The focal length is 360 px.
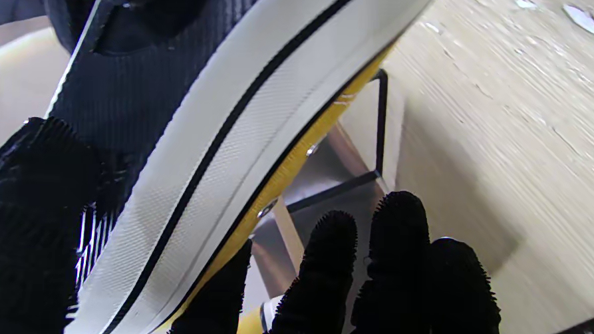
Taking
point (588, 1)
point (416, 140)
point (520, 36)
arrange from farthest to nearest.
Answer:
1. point (416, 140)
2. point (520, 36)
3. point (588, 1)

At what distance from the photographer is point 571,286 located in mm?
242

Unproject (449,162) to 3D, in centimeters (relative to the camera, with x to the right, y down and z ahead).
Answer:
(13.1, -0.4, 32.7)

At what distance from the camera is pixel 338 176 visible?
0.587 meters

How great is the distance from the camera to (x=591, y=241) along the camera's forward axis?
0.704ft

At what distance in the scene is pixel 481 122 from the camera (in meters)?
0.265

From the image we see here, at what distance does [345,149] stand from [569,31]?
43.8 cm

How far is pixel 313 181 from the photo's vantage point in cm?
58.8

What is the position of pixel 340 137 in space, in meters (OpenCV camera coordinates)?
(0.072, -0.050, 0.631)

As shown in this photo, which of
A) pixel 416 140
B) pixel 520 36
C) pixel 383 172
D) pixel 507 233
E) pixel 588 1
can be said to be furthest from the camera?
pixel 383 172

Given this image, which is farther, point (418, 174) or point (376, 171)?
point (376, 171)

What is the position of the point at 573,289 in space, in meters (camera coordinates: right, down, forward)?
(0.171, 0.076, 0.241)

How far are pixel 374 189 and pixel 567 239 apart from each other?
1.074 feet

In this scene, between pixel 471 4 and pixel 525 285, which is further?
pixel 525 285

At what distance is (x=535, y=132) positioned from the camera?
0.726 feet

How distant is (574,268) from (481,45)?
146 mm

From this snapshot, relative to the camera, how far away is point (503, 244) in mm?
295

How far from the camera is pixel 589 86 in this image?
179 millimetres

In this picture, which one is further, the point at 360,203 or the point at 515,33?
the point at 360,203

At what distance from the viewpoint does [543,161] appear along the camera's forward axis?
22.5 cm

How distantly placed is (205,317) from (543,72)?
204 millimetres

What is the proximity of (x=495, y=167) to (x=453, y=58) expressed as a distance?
8.2cm

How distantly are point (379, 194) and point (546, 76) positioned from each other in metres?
0.358
